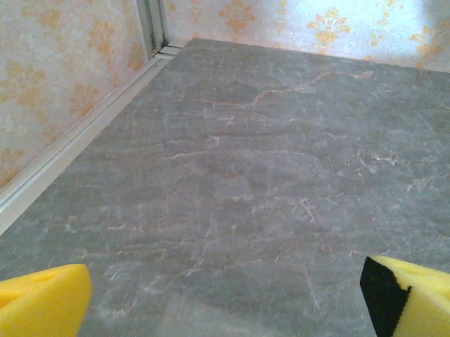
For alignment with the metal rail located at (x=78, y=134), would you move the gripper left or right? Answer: Left.
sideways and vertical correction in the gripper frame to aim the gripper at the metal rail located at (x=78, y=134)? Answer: 16.5cm left, 2.7cm down.
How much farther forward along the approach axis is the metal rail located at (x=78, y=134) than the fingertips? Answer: 22.3cm.
